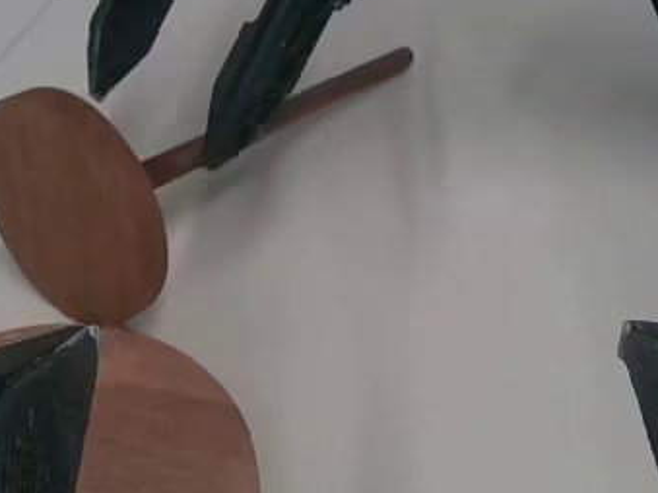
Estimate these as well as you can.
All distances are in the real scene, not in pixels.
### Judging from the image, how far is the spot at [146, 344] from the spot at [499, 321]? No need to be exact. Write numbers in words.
Thirteen centimetres

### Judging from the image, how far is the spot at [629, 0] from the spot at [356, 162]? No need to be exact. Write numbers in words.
Twenty-seven centimetres

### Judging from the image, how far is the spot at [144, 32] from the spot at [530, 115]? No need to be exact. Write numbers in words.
Twenty centimetres

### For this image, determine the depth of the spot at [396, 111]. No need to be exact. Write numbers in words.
Forty centimetres

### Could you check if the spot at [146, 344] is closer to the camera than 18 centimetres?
No

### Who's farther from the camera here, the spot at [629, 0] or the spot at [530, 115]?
The spot at [629, 0]

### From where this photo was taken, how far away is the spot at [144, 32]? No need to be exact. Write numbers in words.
Thirty-two centimetres

